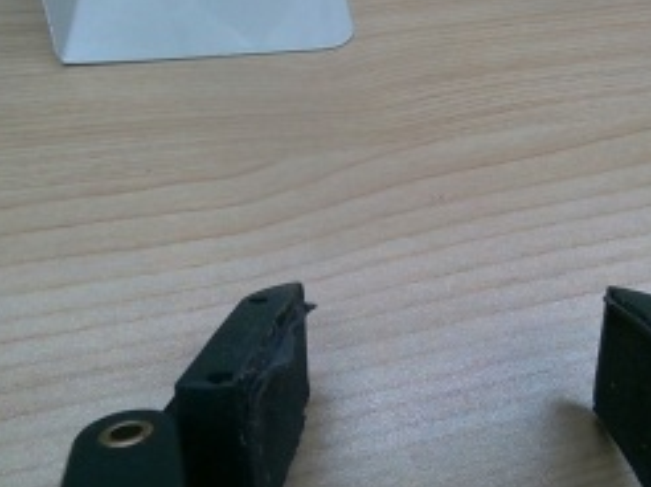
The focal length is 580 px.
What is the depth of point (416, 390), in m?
0.11
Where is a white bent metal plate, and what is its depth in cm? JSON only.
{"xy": [123, 19], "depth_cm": 17.6}
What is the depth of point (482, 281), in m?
0.12
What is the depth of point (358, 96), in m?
0.16
